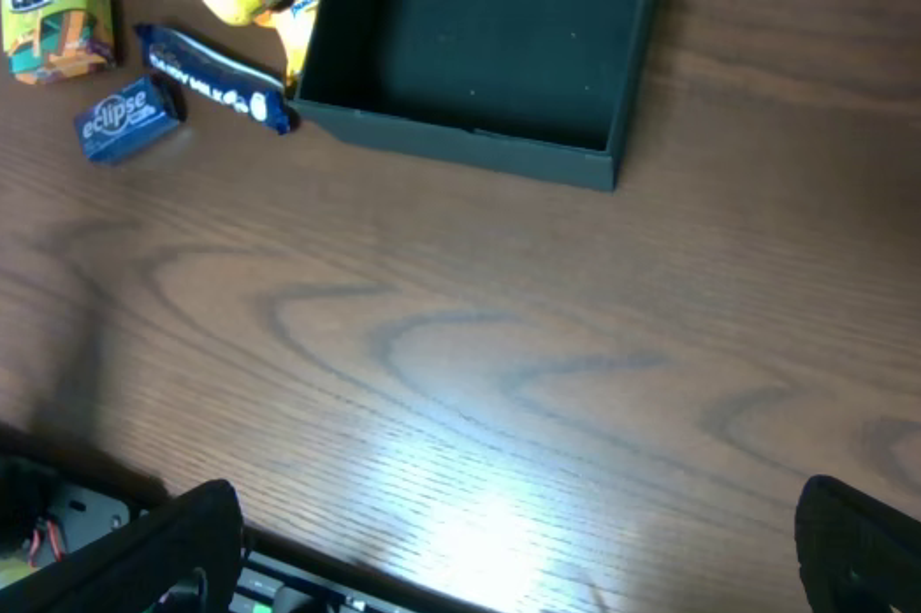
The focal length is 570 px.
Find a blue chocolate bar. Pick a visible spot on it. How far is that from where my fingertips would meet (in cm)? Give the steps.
Where the fingertips would meet: at (508, 523), depth ≈ 9.5 cm
Blue chocolate bar: at (134, 116), depth ≈ 43.2 cm
Ahead = object depth - fingertip depth = 43.2 - 9.5 = 33.7 cm
Right of the fingertips ≈ -28.7 cm
Down from the fingertips ≈ -18.6 cm
Straight-line distance = √(ahead² + right² + down²) = √(33.7² + (-28.7)² + (-18.6)²) = 48.0 cm
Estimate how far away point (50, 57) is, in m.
0.436
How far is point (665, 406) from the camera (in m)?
0.375
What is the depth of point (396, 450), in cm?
40.8
